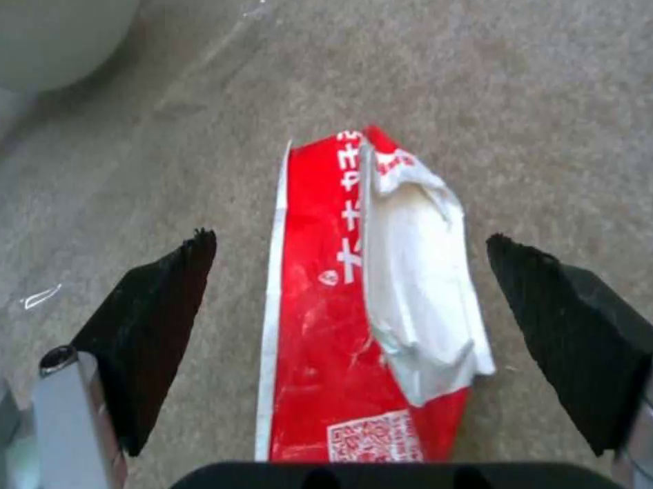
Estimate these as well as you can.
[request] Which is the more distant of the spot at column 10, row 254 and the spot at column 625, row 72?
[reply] the spot at column 10, row 254
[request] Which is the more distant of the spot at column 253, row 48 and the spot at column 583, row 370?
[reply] the spot at column 253, row 48
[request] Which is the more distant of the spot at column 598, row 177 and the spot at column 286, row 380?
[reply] the spot at column 598, row 177
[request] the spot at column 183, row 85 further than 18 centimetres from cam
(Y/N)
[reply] Y
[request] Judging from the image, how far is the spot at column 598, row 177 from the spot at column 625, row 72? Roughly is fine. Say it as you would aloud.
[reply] seven centimetres
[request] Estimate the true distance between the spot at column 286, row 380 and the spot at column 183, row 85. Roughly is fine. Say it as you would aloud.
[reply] twenty-four centimetres
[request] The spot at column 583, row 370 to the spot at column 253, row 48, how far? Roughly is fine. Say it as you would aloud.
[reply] thirty centimetres
